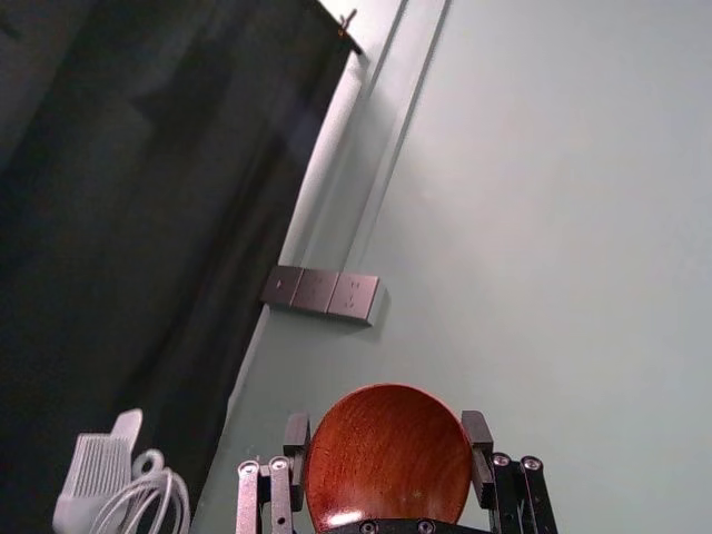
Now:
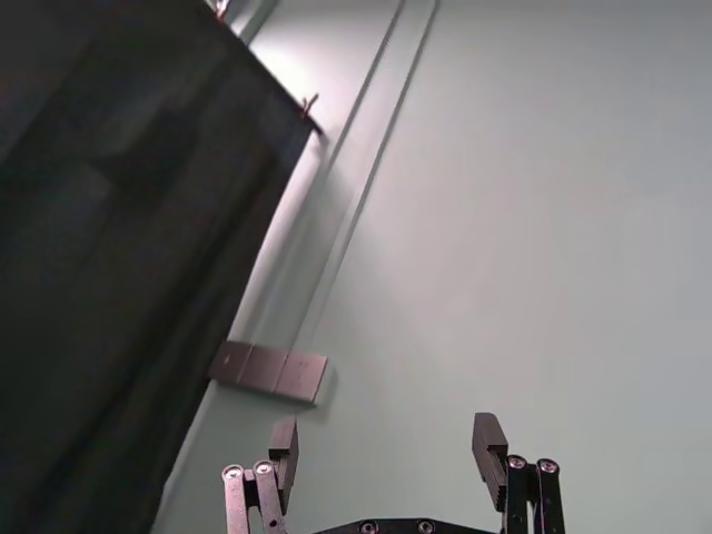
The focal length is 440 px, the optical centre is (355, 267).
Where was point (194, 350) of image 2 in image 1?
[246, 276]
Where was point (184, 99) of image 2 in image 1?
[219, 19]
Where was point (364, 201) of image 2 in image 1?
[409, 121]
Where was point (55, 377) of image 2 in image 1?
[121, 299]
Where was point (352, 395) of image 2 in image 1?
[404, 313]
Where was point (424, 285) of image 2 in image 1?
[476, 201]
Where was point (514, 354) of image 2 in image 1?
[574, 266]
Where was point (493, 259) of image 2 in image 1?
[550, 171]
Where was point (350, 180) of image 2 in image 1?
[394, 100]
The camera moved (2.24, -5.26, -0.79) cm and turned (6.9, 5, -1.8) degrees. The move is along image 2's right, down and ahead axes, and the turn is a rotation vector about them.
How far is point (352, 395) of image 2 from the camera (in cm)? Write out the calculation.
Match in image 1: (404, 313)
Lens distortion: small
Corrected for the turn = (404, 313) rotated by (-6.9, -5, 1.8) degrees = (364, 368)
Disparity in y = 368 - 395 = -27 px
Pixels from centre = 368 - 267 = 101 px
Depth = (focal length * move down - pixels from centre * move ahead) / disparity = (440 * (-5.26) - 101 * (-0.79)) / (-27) = (-2314.4 - (-79.79)) / (-27) = -2234.61 / (-27) = 82.8 cm
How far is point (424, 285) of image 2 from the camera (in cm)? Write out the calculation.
Match in image 1: (476, 201)
Lens distortion: small
Corrected for the turn = (476, 201) rotated by (-6.9, -5, 1.8) degrees = (436, 258)
Disparity in y = 258 - 285 = -27 px
Pixels from centre = 258 - 267 = -9 px
Depth = (focal length * move down - pixels from centre * move ahead) / disparity = (440 * (-5.26) - (-9) * (-0.79)) / (-27) = (-2314.4 - 7.11) / (-27) = -2321.51 / (-27) = 86.0 cm
